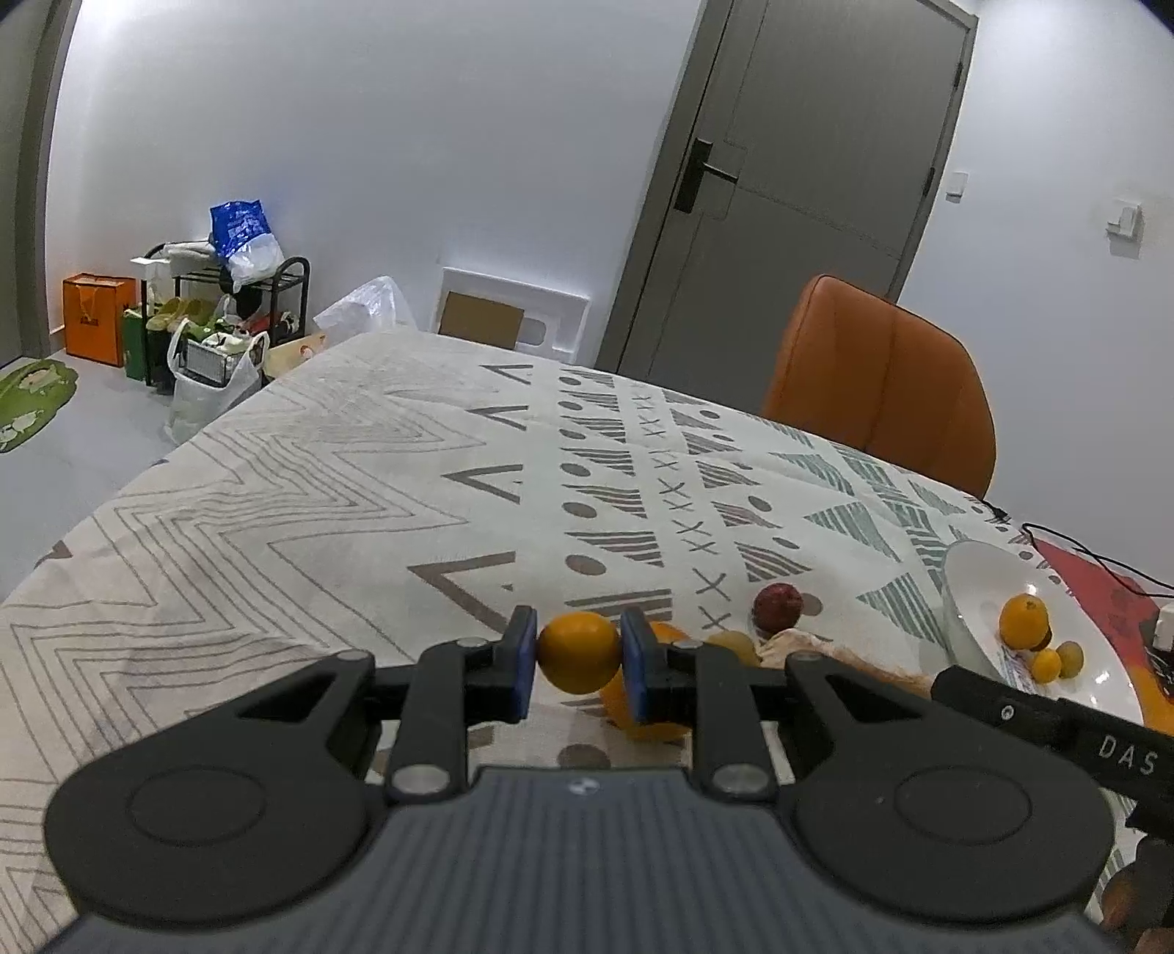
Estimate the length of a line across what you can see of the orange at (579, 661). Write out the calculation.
Actual span ≈ 2.1 cm
Endpoints: (579, 611), (579, 694)
Span in the image = 694 - 611 = 83 px
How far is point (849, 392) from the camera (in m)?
0.728
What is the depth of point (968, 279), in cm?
118.3
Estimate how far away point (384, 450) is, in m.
0.293
